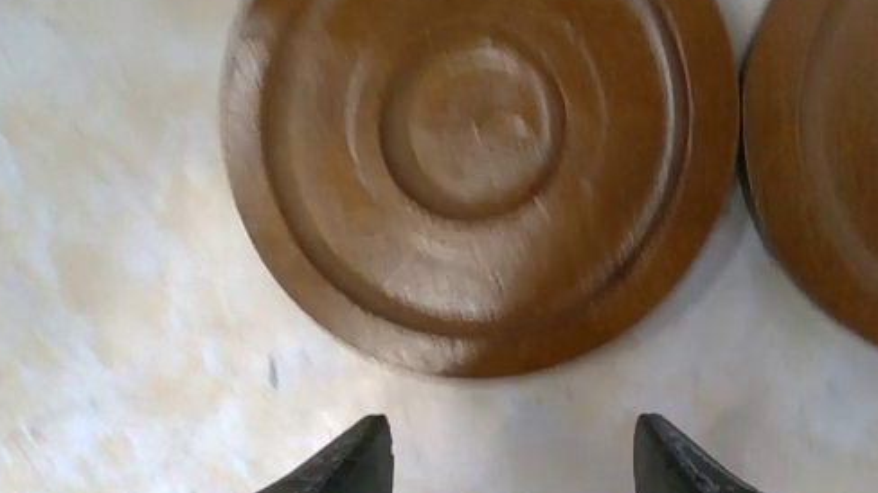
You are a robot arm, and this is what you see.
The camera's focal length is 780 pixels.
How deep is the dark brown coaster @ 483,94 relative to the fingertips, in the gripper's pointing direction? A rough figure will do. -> 0.06 meters.
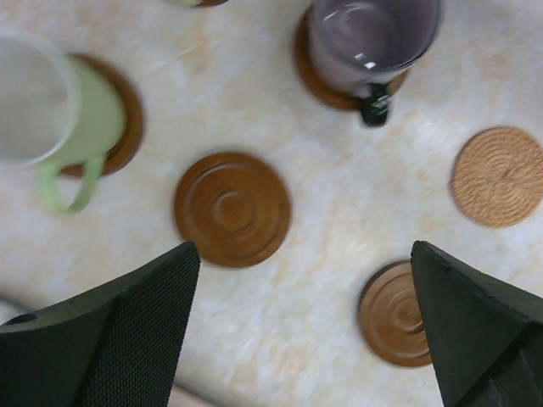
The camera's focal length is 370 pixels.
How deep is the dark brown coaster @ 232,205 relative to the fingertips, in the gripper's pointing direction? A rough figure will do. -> 0.14 meters.
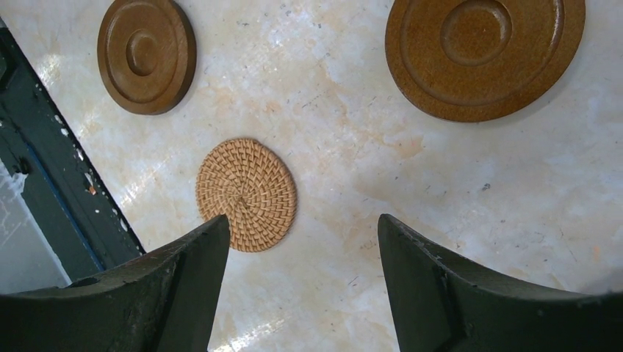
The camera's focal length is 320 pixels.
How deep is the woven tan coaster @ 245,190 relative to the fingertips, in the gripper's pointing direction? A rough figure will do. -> 0.09 meters.
